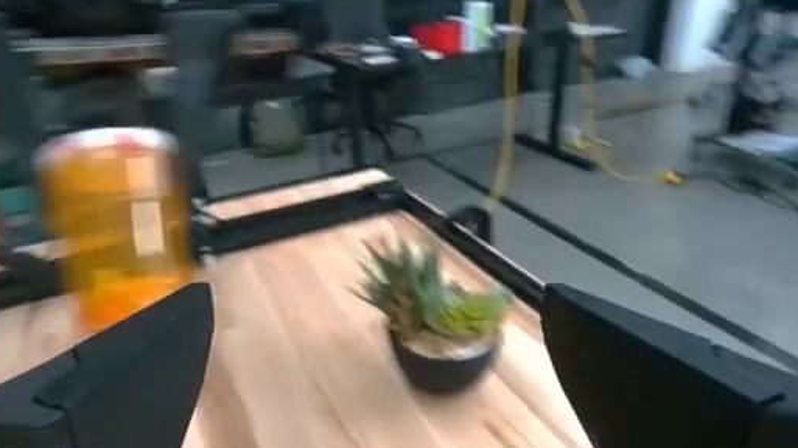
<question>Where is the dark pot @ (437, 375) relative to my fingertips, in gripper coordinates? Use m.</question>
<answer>Move 0.072 m right, 0.219 m down and 0.251 m forward.</answer>
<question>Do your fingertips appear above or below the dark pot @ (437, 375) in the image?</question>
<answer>In the image, the fingertips are above the dark pot @ (437, 375).</answer>
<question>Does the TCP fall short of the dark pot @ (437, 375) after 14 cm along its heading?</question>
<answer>yes</answer>
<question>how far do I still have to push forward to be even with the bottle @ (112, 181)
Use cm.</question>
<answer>Around 6.8 cm forward.</answer>
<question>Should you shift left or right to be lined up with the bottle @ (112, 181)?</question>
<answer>For the bottle @ (112, 181), it's left.</answer>
